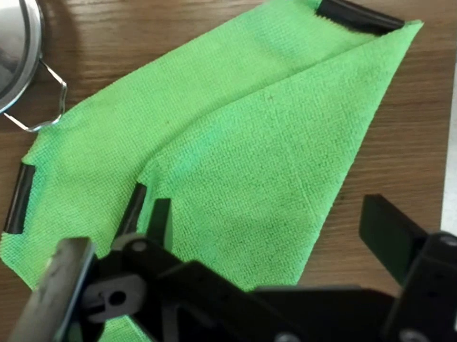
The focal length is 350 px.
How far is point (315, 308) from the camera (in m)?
0.089
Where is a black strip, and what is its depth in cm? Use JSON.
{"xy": [17, 212], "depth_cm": 22.3}
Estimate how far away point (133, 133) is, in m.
0.218
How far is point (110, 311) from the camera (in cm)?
11.2
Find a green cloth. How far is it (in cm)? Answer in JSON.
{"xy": [231, 125], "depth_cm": 21.4}
